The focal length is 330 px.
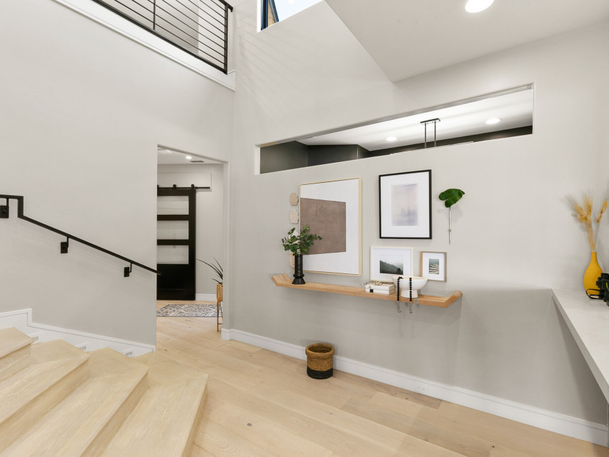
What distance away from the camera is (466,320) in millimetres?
2464

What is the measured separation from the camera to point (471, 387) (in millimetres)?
2447

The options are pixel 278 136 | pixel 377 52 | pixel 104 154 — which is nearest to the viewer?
pixel 377 52

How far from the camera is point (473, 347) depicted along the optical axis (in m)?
2.44

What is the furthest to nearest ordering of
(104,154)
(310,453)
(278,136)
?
(278,136) > (104,154) > (310,453)

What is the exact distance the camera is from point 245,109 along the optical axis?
3893mm

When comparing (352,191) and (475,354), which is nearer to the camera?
(475,354)

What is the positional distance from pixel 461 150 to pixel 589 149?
733mm

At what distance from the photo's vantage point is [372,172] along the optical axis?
115 inches

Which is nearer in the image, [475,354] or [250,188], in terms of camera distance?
[475,354]

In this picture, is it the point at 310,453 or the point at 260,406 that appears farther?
the point at 260,406

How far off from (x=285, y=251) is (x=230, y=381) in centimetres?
134

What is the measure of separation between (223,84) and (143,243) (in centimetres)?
208

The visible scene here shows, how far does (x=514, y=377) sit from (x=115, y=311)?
328 centimetres

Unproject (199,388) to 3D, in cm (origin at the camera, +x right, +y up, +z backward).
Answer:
(-78, -119, -242)

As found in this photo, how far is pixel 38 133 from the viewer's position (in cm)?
250

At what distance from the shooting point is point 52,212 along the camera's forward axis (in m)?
2.57

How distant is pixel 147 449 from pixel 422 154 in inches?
105

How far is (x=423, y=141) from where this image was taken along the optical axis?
2.72m

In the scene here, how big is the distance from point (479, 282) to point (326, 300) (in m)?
1.37

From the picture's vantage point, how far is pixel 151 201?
3251 mm

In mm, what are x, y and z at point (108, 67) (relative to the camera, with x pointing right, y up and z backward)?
(-1758, 1446, -2921)

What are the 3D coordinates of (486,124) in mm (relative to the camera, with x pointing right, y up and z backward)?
(1357, 775, -2471)
